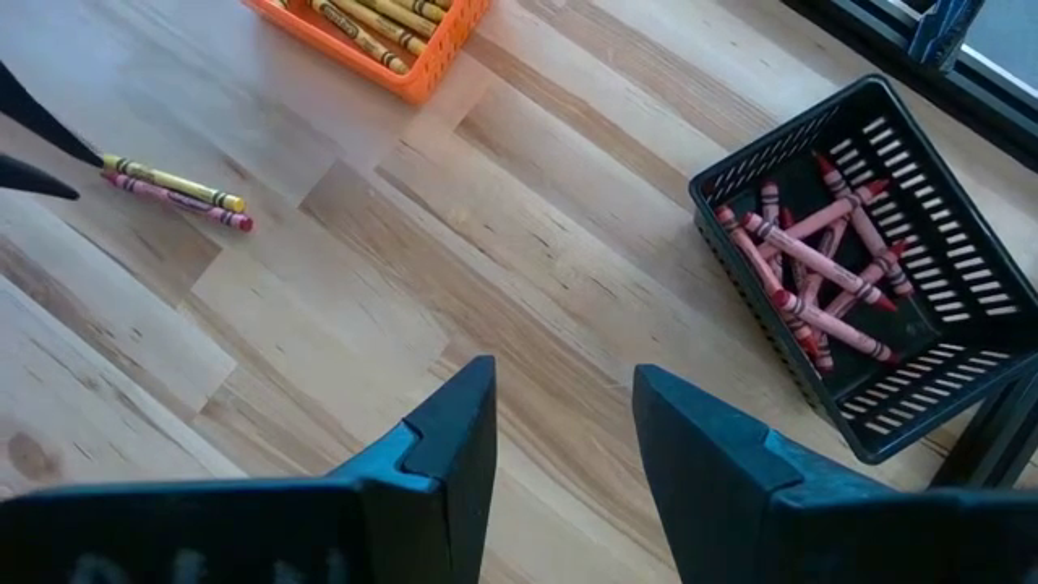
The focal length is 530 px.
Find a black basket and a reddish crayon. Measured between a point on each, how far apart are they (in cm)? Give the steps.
Black basket: at (960, 330), depth ≈ 27.8 cm
Reddish crayon: at (766, 229), depth ≈ 27.5 cm
Offset in the image plane ≈ 11.9 cm
Depth offset = 27.8 - 27.5 = 0.3 cm
Total distance = √(offset in the image plane² + depth offset²) = √(11.9² + 0.3²) = 11.9 cm
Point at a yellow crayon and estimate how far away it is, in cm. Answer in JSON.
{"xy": [221, 200], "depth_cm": 29.9}
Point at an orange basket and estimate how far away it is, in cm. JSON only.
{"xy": [419, 83], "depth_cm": 28.1}
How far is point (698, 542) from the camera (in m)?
0.077
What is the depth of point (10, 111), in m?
0.224
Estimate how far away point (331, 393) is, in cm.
29.1
